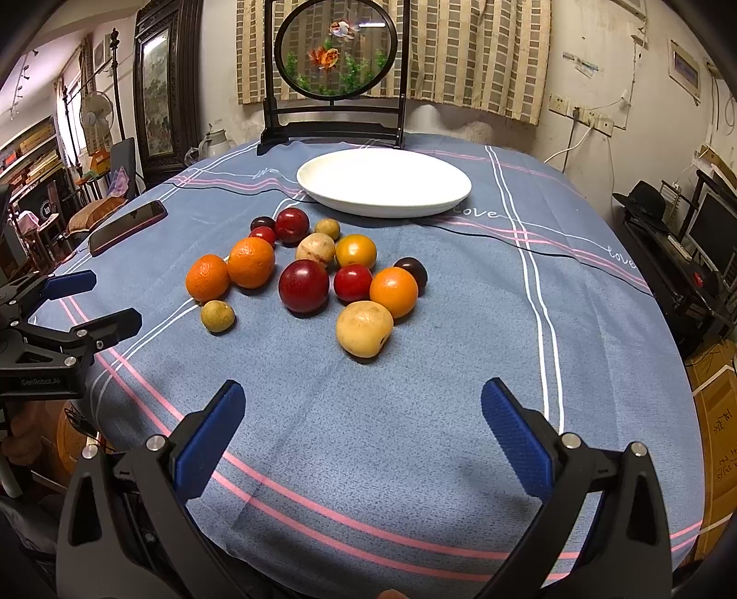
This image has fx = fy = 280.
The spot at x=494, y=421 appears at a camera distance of 3.6 inches.
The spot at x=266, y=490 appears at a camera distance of 4.6 inches.
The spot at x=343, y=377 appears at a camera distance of 7.1 inches.
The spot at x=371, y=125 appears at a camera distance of 23.0 inches.
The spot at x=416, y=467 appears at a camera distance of 5.3 inches.
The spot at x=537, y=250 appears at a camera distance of 11.4 inches.
